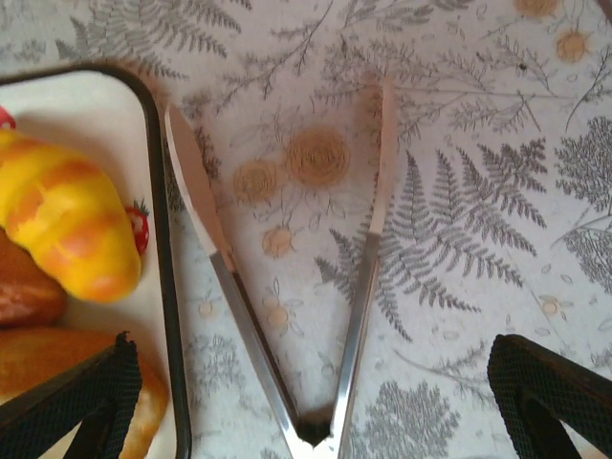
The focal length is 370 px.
The depth of the tray seen at (x=158, y=192) is 8.4 inches.
Of the spot at (x=499, y=36) and the spot at (x=14, y=316), nearest the camera position is the spot at (x=14, y=316).
The actual distance between the tray seen at (x=158, y=192) and the spot at (x=14, y=316) is close to 3.9 inches.
From the lens, the spot at (x=478, y=180) is about 8.7 inches away.
The spot at (x=148, y=190) sits 8.8 inches from the camera.
